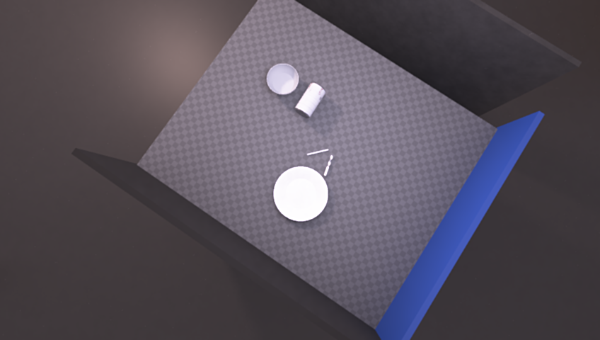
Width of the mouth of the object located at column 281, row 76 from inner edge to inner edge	11.7cm
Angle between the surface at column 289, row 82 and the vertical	90 deg
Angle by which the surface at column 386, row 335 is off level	90 deg
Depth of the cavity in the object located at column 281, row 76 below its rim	4.2cm
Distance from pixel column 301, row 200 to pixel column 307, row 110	33.8cm
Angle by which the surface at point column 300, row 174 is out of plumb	68 deg
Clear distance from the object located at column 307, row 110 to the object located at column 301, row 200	18.6cm
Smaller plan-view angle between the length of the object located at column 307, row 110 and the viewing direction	29 deg
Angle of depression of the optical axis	84 deg
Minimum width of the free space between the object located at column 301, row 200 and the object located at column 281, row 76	27.8cm
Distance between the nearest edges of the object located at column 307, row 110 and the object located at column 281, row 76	3.8cm
